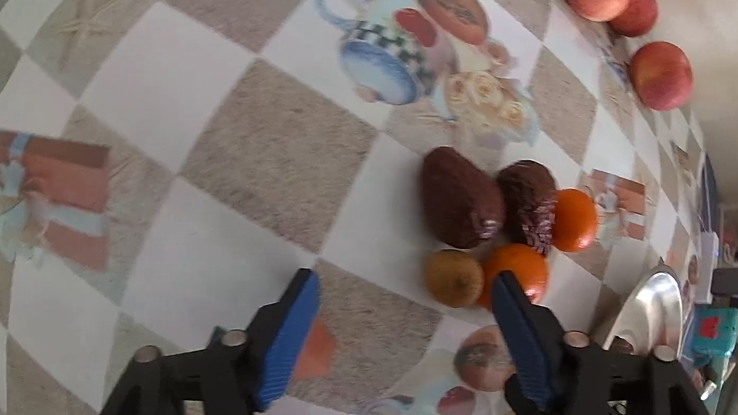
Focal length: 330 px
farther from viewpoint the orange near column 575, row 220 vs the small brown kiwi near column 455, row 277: orange
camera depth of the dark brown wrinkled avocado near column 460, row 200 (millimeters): 121
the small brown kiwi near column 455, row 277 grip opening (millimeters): 24
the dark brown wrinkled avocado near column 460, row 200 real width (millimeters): 40
